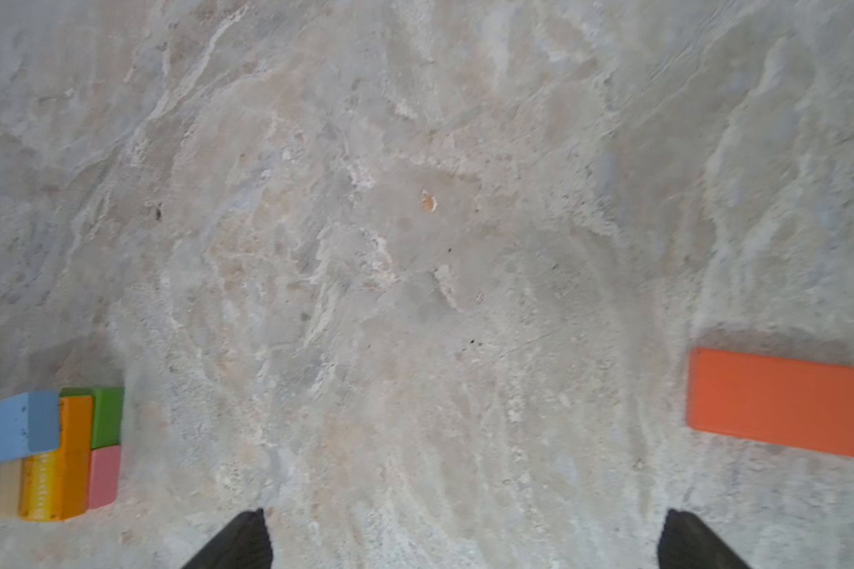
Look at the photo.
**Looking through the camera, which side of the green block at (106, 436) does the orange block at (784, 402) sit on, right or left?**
right

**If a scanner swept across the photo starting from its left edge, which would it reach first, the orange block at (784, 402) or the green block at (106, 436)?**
the green block

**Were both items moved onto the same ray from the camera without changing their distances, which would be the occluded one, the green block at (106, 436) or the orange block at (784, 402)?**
the green block

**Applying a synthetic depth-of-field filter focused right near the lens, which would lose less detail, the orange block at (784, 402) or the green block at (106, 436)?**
the orange block

